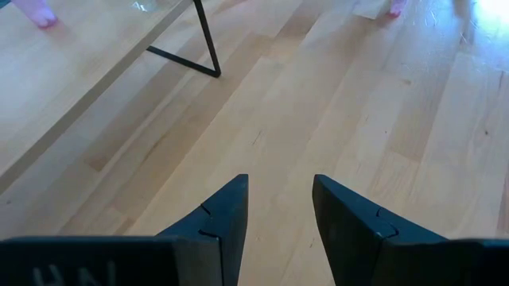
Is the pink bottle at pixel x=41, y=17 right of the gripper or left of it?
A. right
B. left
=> B. left
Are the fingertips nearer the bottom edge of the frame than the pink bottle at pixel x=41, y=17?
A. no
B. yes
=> B. yes
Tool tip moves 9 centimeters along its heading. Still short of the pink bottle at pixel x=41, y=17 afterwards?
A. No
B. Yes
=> B. Yes
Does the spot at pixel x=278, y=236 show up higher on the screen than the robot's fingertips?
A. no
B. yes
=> A. no
